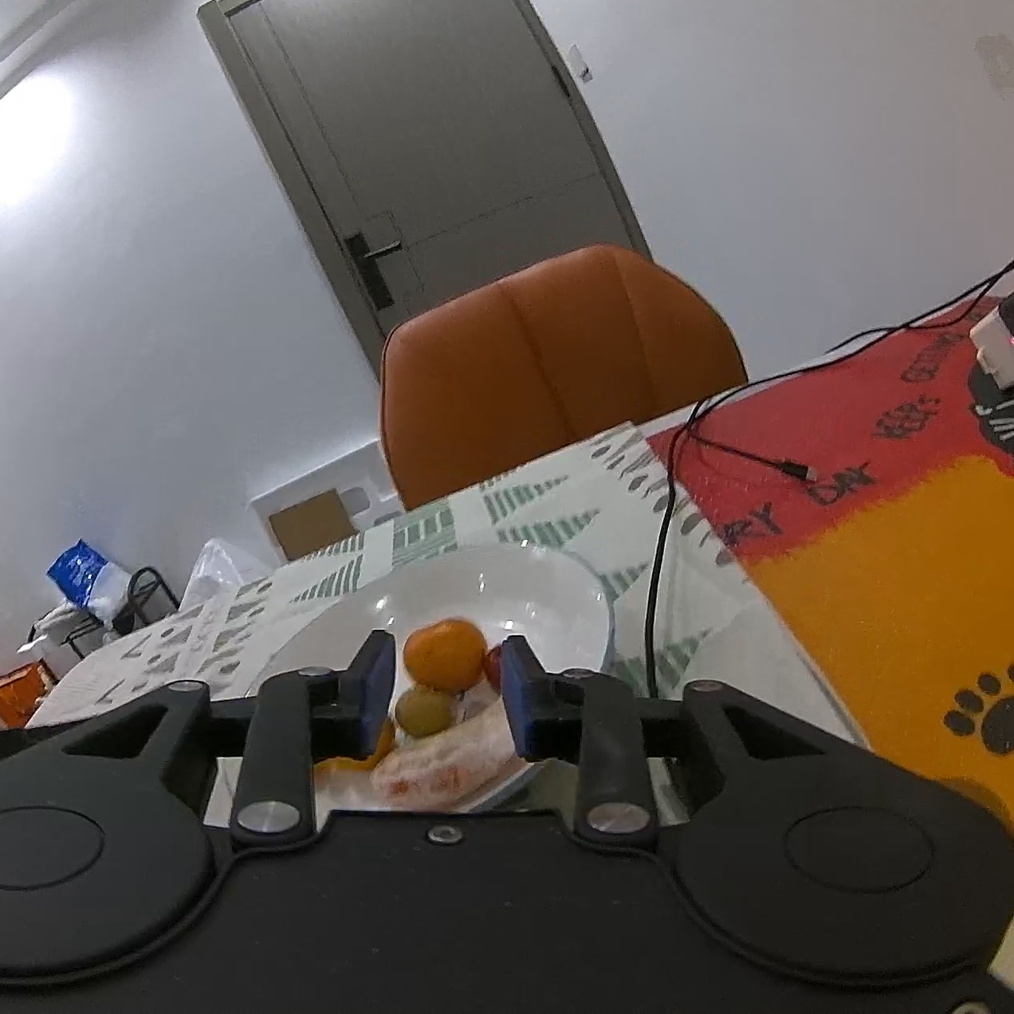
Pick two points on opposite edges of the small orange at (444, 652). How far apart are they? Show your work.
True size: about 3.5 cm
Opposite edges: (444, 619), (444, 691)
Apparent size = 691 - 619 = 72 px
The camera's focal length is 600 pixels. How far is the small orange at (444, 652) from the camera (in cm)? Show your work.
Depth = focal length * true size / apparent size = 600 * 3.5 / 72 = 29.2 cm
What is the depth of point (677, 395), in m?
0.728
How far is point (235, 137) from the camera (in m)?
1.434
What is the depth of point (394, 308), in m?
1.640
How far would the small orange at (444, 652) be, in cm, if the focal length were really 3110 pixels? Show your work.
Depth = focal length * true size / apparent size = 3110 * 3.5 / 72 = 151.2 cm
